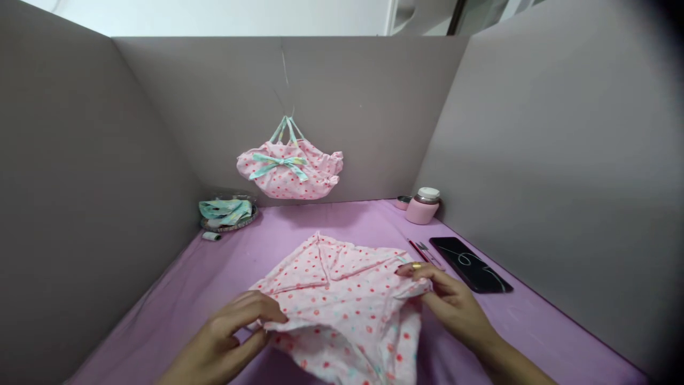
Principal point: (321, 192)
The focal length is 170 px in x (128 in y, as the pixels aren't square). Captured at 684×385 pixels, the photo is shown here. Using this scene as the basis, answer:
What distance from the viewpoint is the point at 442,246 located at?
0.45m

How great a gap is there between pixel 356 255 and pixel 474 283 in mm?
250

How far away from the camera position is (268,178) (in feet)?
1.49

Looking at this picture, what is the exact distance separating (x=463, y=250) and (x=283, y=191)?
51.4 cm

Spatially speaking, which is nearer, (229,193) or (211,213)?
(211,213)

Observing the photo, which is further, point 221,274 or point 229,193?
point 229,193

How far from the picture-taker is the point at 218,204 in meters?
0.54

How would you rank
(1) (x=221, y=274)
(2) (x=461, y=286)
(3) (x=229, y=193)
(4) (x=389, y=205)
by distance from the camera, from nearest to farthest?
(2) (x=461, y=286), (1) (x=221, y=274), (3) (x=229, y=193), (4) (x=389, y=205)

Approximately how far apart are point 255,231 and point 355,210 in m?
0.36

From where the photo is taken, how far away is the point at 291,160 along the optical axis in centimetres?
40.2

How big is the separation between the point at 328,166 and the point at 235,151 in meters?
0.34

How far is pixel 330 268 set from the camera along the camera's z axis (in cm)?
38.2

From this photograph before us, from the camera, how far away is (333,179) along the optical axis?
1.608ft

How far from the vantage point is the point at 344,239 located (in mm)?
495

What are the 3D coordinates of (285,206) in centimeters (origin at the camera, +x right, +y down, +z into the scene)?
(-14.8, 7.4, 68.5)

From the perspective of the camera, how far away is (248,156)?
0.45m

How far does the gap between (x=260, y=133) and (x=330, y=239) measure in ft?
1.75

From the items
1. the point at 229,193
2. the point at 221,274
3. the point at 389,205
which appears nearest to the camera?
the point at 221,274

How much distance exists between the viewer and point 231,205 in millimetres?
530

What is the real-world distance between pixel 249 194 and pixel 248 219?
0.432 ft

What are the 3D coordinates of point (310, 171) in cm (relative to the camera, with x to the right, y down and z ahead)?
(-3.0, -7.2, 43.3)

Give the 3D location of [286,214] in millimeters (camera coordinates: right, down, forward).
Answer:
(-132, 107, 619)

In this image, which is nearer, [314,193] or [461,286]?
[461,286]
